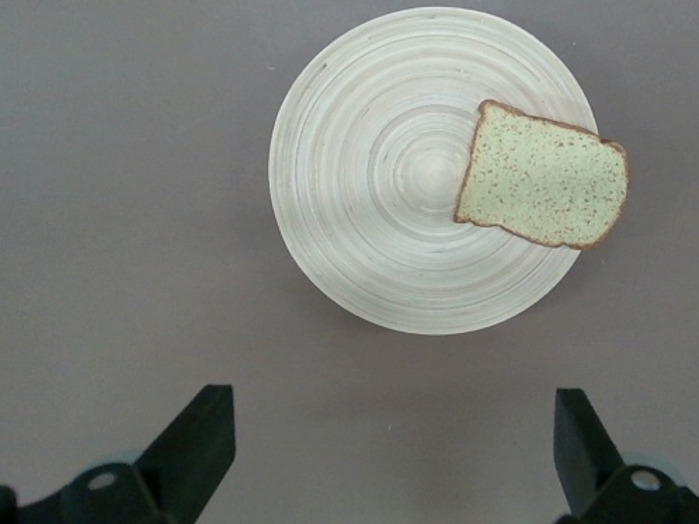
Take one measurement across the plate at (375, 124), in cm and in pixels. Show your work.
True size ≈ 30.2 cm
Edges: (405, 330), (451, 9)
Size in the image = √((451 − 405)² + (330 − 9)²) = 324 px
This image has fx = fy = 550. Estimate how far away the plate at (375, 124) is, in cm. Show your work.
Distance = focal length × true size ÷ size in the image = 550 × 30.2 ÷ 324 = 51.3 cm
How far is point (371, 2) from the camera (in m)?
0.490
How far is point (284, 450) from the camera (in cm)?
58.3
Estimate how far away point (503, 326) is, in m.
0.560
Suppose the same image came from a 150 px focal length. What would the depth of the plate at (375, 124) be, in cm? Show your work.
Distance = focal length × true size ÷ size in the image = 150 × 30.2 ÷ 324 = 14.0 cm
